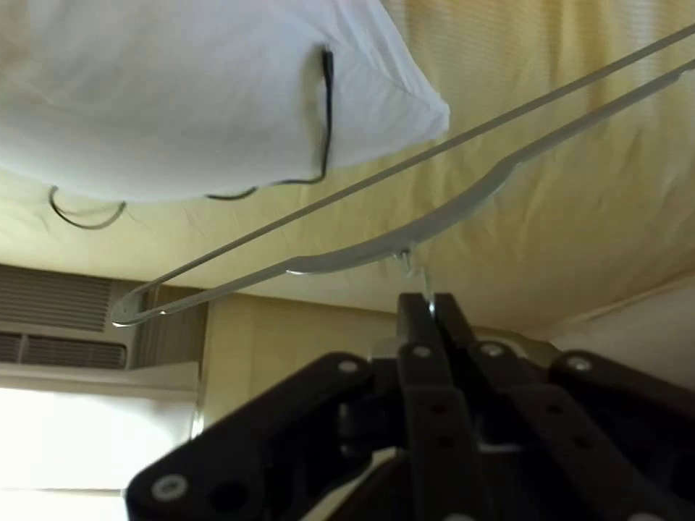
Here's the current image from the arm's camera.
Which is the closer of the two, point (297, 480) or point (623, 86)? point (297, 480)
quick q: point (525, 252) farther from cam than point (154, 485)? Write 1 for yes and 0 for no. 1
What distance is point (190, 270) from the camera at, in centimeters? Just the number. 119
